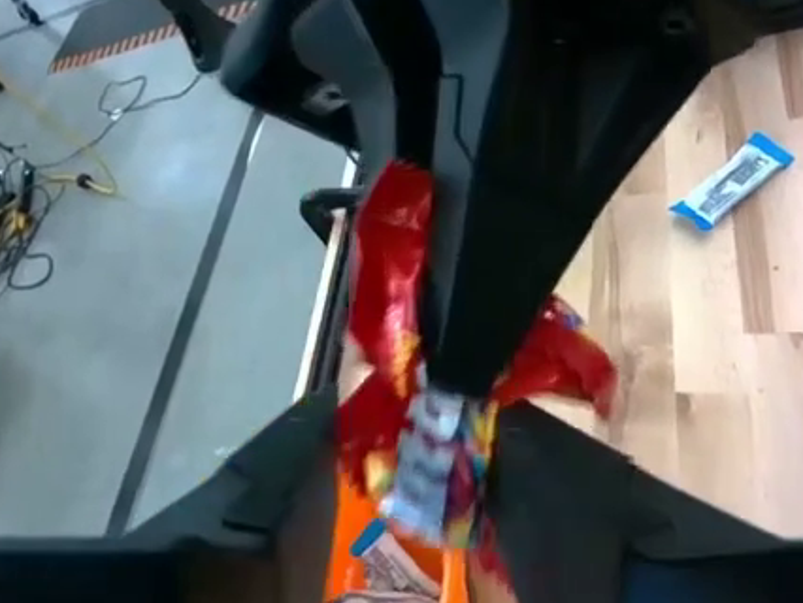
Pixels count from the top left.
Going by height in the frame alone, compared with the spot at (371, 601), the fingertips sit higher.
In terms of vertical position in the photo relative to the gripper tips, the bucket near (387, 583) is further down.
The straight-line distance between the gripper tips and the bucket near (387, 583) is 13.9 in.
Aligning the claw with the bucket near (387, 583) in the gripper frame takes 0.5 in right and 10.5 in down.
